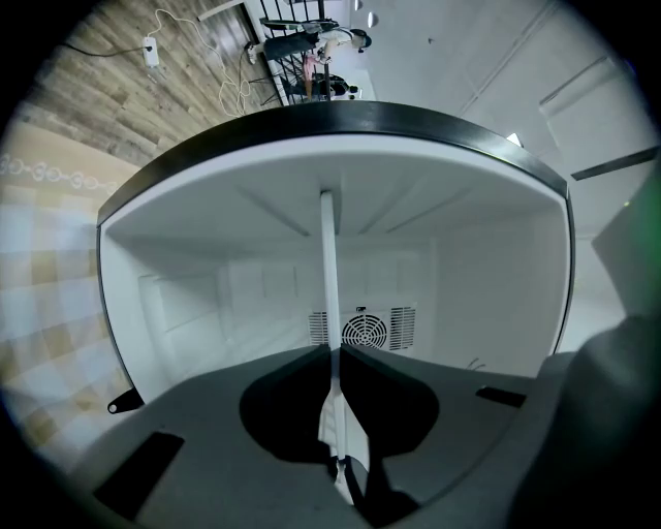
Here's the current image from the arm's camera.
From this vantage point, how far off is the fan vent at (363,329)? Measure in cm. Around 27.1cm.
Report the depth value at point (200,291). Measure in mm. Looks like 191mm.
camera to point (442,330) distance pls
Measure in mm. Maybe 233mm.
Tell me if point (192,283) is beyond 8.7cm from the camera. Yes.
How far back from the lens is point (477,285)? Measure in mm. The depth is 167mm.
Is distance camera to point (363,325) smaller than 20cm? No.
